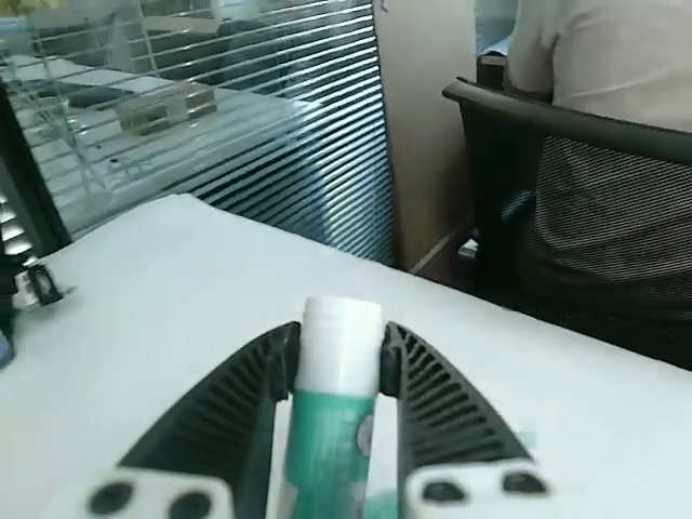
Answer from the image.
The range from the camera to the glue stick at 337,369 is 12.8 centimetres.
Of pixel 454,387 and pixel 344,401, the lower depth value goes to pixel 454,387.
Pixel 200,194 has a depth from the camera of 79.8 centimetres.
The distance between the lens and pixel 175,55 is 71.8 centimetres.
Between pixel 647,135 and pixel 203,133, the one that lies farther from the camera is pixel 203,133.
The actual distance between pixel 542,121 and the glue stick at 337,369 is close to 45.6 centimetres.
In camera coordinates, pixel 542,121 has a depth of 50.1 centimetres.
